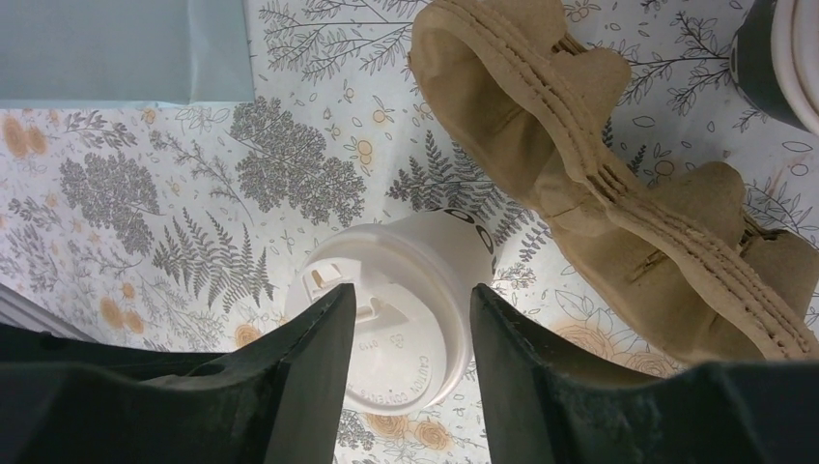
Which of the lid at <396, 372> or the cup survives longer if the picture is cropped downward from its top?
the lid
Pushed sideways the long way to the frame's border, which border does the pale-blue paper bag at <95, 53> hit, right or left?
right
Turn the image upside down: which of the lid or the cup would now appear lower?
the cup
